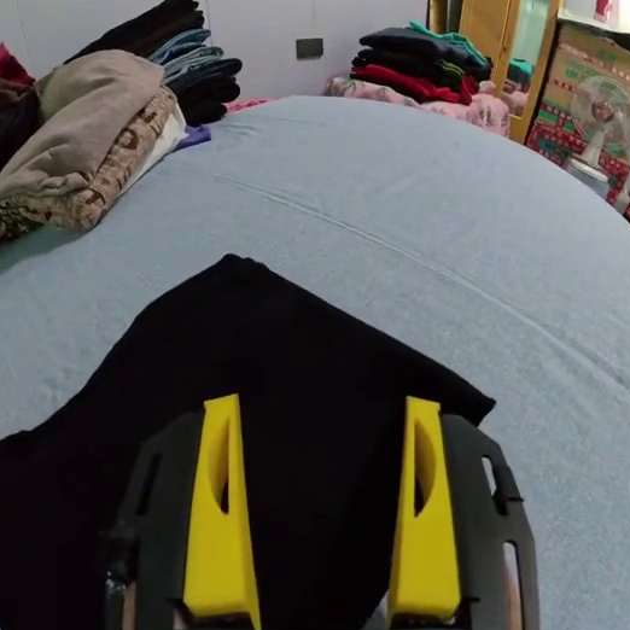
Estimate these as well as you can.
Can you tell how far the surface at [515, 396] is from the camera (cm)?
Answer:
approx. 22.8 centimetres
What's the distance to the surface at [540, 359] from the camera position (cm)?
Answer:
approx. 25.4 centimetres
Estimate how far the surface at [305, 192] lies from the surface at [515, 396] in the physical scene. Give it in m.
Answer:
approx. 0.362 metres
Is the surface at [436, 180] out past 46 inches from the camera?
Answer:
no
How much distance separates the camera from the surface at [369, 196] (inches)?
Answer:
approx. 17.7 inches
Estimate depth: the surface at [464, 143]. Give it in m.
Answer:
approx. 0.660 metres
